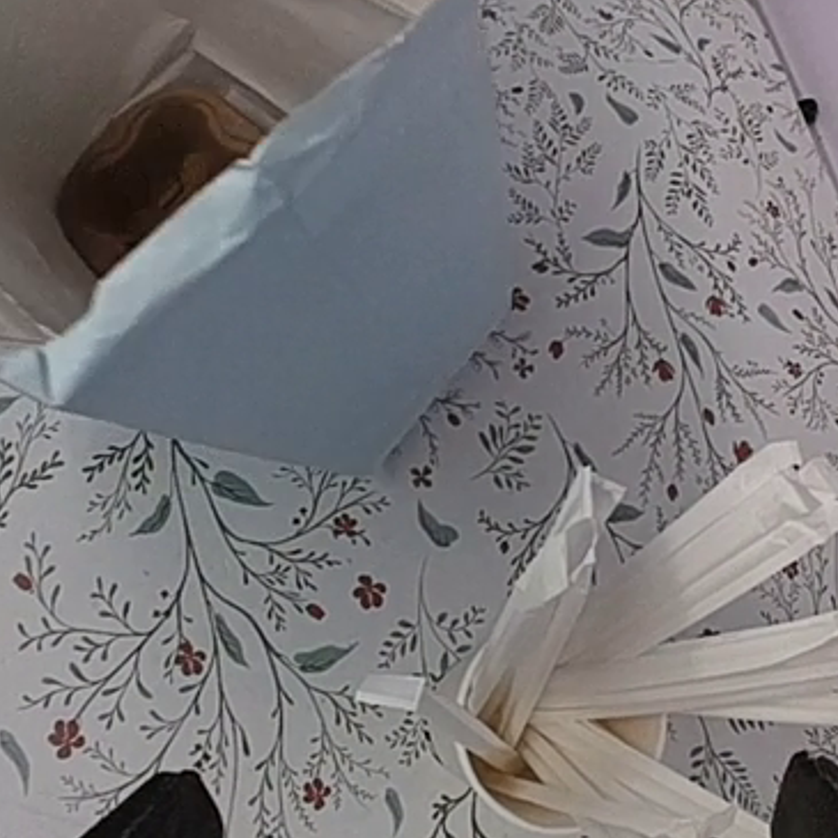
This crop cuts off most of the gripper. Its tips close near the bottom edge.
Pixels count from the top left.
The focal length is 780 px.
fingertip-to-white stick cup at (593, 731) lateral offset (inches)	right: 1.7
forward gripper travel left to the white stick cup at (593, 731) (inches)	5.7
